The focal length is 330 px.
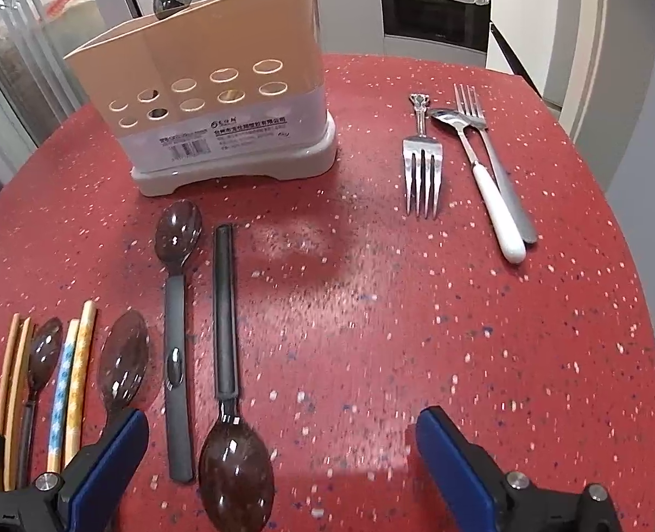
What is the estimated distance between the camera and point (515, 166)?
22.7cm

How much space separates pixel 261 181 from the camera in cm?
22.6

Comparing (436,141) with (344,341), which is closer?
(344,341)

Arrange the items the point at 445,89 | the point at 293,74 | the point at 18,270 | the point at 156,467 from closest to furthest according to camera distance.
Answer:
the point at 156,467, the point at 293,74, the point at 18,270, the point at 445,89

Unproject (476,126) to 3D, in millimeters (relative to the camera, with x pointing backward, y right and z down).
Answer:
(-255, 133, -125)

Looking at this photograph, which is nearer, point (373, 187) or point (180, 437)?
point (180, 437)

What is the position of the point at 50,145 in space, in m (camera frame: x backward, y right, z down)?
(-0.385, -0.438, -0.226)

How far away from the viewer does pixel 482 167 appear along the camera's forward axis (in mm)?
210

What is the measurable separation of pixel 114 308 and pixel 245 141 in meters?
0.131

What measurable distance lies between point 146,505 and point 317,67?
0.246 metres

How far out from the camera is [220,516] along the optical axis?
0.325ft

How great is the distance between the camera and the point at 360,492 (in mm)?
108

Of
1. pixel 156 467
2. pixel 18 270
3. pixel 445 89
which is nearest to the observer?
pixel 156 467

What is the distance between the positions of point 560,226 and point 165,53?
26.1 cm

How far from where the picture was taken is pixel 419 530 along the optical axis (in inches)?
3.78

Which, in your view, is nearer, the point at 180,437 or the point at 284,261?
the point at 180,437

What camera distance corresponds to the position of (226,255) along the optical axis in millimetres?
181

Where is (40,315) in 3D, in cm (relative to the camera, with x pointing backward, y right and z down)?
(-17.1, -20.3, 2.7)

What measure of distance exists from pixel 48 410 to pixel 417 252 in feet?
0.759

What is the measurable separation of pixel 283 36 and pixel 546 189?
0.205 m

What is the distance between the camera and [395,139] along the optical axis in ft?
0.819

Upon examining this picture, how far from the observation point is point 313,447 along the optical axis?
12.0 cm

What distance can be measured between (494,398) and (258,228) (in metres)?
0.157
